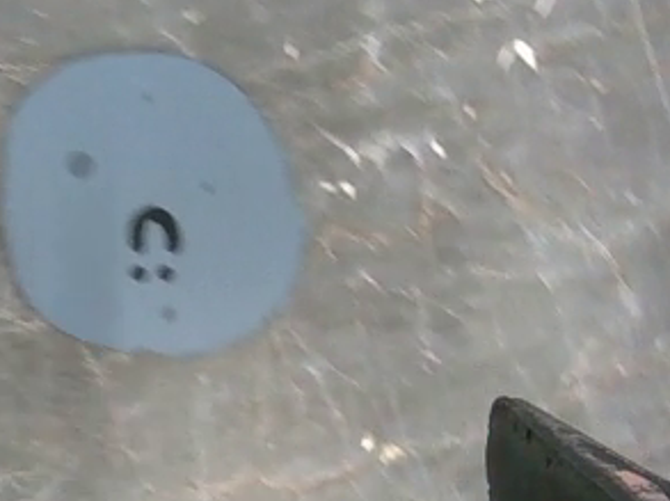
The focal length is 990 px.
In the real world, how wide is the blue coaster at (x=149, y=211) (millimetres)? 84mm
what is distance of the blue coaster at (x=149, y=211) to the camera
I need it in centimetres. 27.6cm
